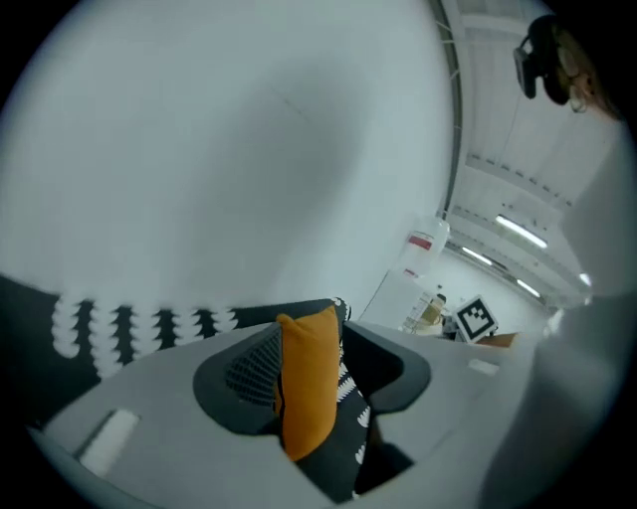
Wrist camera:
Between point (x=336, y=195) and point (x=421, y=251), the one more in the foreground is point (x=336, y=195).
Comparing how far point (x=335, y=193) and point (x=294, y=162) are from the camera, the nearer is point (x=294, y=162).
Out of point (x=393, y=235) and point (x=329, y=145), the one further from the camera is point (x=393, y=235).
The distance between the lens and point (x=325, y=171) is 30.2 centimetres.
